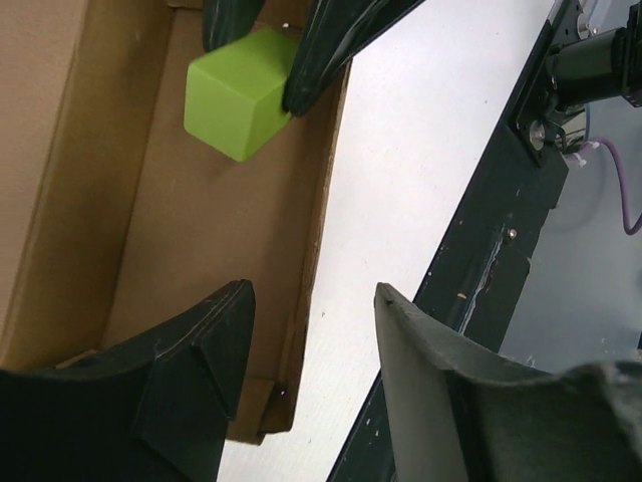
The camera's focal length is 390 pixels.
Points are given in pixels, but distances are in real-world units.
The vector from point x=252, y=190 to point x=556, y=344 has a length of 43.3 cm.
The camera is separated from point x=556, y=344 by 45.6 cm.
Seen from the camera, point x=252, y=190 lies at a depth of 18.3 cm.
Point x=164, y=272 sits 18.2 cm from the camera.
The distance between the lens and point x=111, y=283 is 17.8 cm.
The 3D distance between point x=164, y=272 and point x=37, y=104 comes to 8.3 cm.
